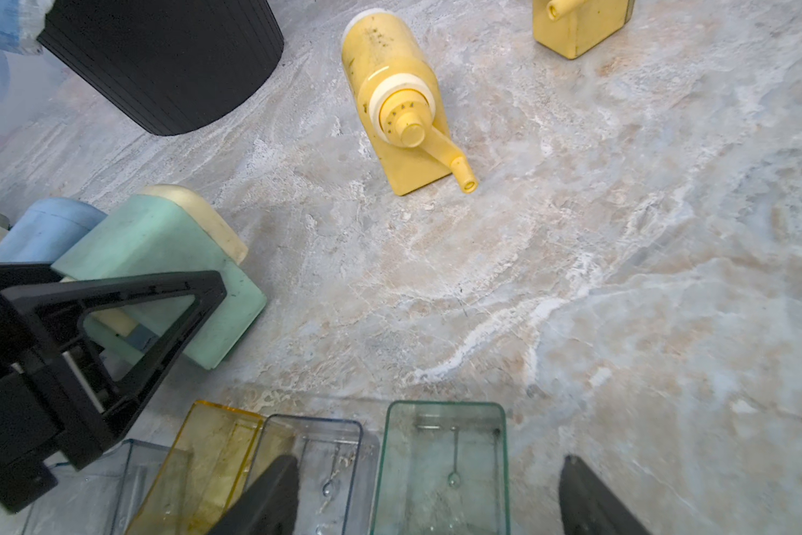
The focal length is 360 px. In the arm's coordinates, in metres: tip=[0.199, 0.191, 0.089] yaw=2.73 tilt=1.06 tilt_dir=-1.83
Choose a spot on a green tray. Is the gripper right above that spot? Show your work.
Green tray: pixel (444, 481)
Going straight down, the gripper lands at: (482, 493)
Gap right in the image ≈ -0.017 m
Gap up in the image ≈ 0.004 m
Image right, in the arm's axes = (cos(yaw), sin(yaw)) = (cos(2.73), sin(2.73)) = (-0.916, 0.400)
Image up, in the arm's axes = (-sin(yaw), cos(yaw)) = (-0.400, -0.916)
Move = gap right × image right + gap up × image up = -0.017 × (-0.916, 0.400) + 0.004 × (-0.400, -0.916) = (0.014, -0.010) m
Goal = tip + move = (0.199, 0.191) + (0.014, -0.010) = (0.213, 0.181) m
Distance to move = √(0.014² + (-0.010)²) = 0.017 m
Lined up (within 0.02 m)? 0.017 < 0.02, so yes
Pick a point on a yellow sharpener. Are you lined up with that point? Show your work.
Yellow sharpener: pixel (404, 107)
Going straight down, the gripper lands at: (482, 493)
Gap right in the image ≈ -0.018 m
Gap up in the image ≈ 0.156 m
Image right, in the arm's axes = (cos(yaw), sin(yaw)) = (cos(2.73), sin(2.73)) = (-0.916, 0.400)
Image up, in the arm's axes = (-sin(yaw), cos(yaw)) = (-0.400, -0.916)
Move = gap right × image right + gap up × image up = -0.018 × (-0.916, 0.400) + 0.156 × (-0.400, -0.916) = (-0.046, -0.150) m
Goal = tip + move = (0.199, 0.191) + (-0.046, -0.150) = (0.153, 0.041) m
Distance to move = √((-0.046)² + (-0.150)²) = 0.157 m
Lined up (within 0.02 m)? 0.157 ≥ 0.02, so no
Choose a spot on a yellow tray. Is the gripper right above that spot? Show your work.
Yellow tray: pixel (193, 476)
Going straight down, the gripper lands at: (482, 493)
Gap right in the image ≈ -0.152 m
Gap up in the image ≈ 0.008 m
Image right, in the arm's axes = (cos(yaw), sin(yaw)) = (cos(2.73), sin(2.73)) = (-0.916, 0.400)
Image up, in the arm's axes = (-sin(yaw), cos(yaw)) = (-0.400, -0.916)
Move = gap right × image right + gap up × image up = -0.152 × (-0.916, 0.400) + 0.008 × (-0.400, -0.916) = (0.136, -0.068) m
Goal = tip + move = (0.199, 0.191) + (0.136, -0.068) = (0.335, 0.123) m
Distance to move = √(0.136² + (-0.068)²) = 0.152 m
Lined up (within 0.02 m)? 0.152 ≥ 0.02, so no
